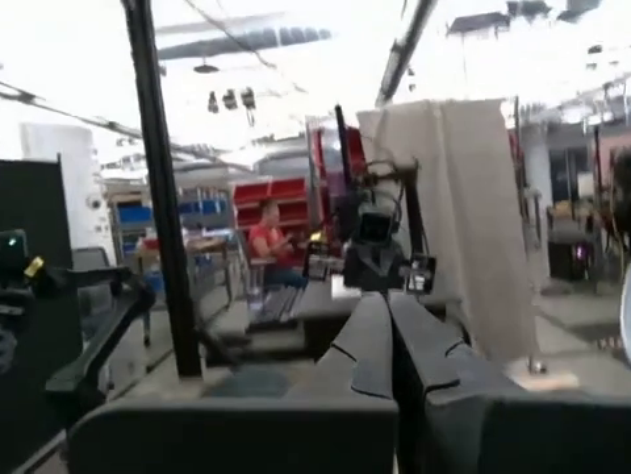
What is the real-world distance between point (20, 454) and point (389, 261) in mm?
2752

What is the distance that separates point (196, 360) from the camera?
77.7 cm

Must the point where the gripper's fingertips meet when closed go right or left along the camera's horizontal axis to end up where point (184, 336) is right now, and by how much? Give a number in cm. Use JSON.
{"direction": "left", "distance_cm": 24.9}

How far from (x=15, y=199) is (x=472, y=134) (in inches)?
108.73

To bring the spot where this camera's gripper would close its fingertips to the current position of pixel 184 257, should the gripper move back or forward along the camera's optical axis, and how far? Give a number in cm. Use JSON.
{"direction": "forward", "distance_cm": 66.8}

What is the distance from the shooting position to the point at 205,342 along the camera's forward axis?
785 millimetres

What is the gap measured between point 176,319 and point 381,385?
2.493 feet

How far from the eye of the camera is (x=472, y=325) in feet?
7.78

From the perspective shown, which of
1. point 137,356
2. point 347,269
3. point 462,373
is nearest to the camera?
point 462,373

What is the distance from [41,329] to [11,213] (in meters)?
0.73

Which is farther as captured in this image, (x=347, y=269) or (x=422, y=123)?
(x=422, y=123)

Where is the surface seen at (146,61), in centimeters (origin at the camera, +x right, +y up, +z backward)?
(-29.1, 30.3, -74.7)

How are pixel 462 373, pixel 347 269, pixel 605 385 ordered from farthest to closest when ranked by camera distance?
pixel 605 385 > pixel 347 269 > pixel 462 373

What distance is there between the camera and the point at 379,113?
2.45 m

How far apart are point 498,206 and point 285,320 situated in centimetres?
159.8

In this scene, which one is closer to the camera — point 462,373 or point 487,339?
point 462,373

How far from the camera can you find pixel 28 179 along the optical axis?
2785 millimetres

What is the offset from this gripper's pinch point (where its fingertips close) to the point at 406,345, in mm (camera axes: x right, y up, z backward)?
(1, 0, 34)

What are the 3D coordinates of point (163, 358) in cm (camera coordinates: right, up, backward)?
(-135.4, -108.9, -385.7)

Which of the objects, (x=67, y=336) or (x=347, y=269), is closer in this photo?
(x=347, y=269)

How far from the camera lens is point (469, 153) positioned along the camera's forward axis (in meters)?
2.37

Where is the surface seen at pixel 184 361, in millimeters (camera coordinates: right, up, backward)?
(-235, -224, -775)

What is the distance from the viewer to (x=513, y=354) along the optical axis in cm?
239.8

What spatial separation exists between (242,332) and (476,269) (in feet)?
5.17

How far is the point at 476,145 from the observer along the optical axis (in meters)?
2.38

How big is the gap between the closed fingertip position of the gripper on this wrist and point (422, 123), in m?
2.49

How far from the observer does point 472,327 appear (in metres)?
2.37
